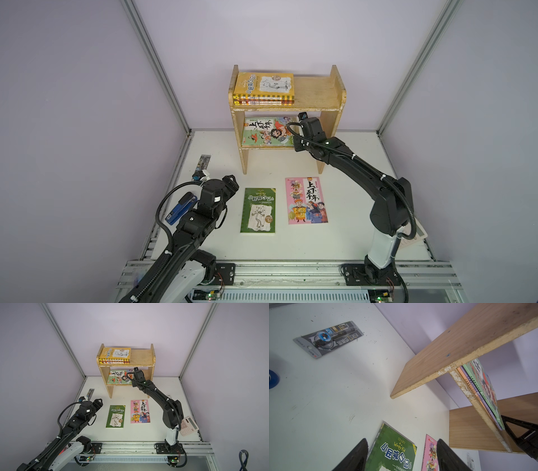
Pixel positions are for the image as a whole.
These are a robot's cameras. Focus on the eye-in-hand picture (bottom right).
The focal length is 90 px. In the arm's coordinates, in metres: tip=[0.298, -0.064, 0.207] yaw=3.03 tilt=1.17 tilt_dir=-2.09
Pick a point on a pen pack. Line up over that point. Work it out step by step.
Pen pack: at (328, 337)
Spot straight below the gripper: (347, 446)
Offset right in the image ≈ -0.117 m
Offset up in the image ≈ 0.241 m
Image right, in the arm's axes = (cos(yaw), sin(yaw)) = (cos(3.03), sin(3.03)) = (-0.994, 0.111)
Image up, in the arm's axes = (-sin(yaw), cos(yaw)) = (-0.111, -0.994)
Move = offset right * image right + offset up * image up = -0.117 * (-0.994, 0.111) + 0.241 * (-0.111, -0.994) = (0.090, -0.253) m
Goal = tip + move = (0.298, -0.064) + (0.090, -0.253) = (0.388, -0.317) m
Length of the move = sqrt(0.090^2 + (-0.253)^2) = 0.269 m
Lined up before the move (within 0.02 m)? 0.269 >= 0.02, so no
